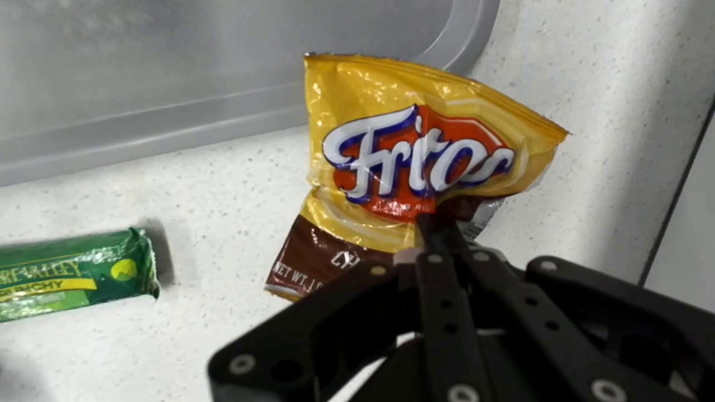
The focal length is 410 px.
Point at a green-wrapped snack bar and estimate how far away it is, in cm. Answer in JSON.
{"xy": [72, 273], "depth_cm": 23.4}
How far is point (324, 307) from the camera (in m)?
0.102
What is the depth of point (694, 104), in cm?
30.5
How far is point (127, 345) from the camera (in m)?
0.290
